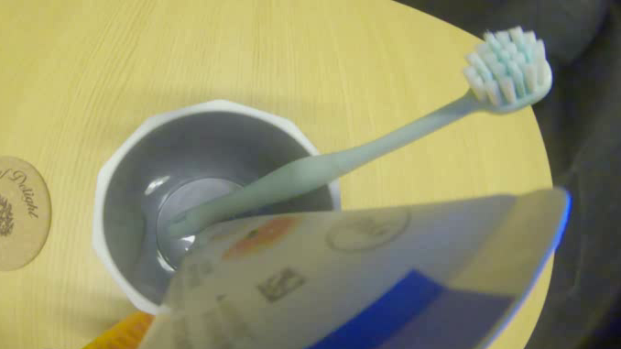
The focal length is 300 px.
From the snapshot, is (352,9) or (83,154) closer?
(83,154)

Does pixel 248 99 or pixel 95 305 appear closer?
pixel 95 305

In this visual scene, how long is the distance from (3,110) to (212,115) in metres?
0.19

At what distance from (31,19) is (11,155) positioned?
0.575 ft

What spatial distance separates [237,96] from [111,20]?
14.7cm

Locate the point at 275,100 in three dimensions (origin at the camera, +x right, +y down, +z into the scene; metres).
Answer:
(-0.024, -0.061, 0.210)

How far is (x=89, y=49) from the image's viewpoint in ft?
0.55

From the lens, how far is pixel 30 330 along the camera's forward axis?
0.317 feet

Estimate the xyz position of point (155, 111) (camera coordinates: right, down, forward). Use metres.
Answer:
(-0.102, -0.049, 0.173)

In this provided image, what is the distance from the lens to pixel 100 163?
150mm

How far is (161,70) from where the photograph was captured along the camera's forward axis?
184 mm

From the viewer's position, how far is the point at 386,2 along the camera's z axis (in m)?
0.33

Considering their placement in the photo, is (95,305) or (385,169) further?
(385,169)

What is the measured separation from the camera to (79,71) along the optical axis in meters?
0.16

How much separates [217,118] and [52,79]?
17.2cm

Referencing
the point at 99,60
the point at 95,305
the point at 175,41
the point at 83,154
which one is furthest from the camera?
the point at 175,41

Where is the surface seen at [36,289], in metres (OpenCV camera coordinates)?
(-0.158, 0.087, 0.109)

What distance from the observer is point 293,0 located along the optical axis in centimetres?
26.2

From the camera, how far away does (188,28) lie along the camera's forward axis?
20.5 centimetres

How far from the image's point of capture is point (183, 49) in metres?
0.20

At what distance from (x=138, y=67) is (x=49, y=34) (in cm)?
11.1

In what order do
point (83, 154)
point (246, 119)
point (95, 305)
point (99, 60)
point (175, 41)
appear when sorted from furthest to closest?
point (175, 41), point (99, 60), point (83, 154), point (95, 305), point (246, 119)

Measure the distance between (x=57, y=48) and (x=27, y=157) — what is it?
116 mm
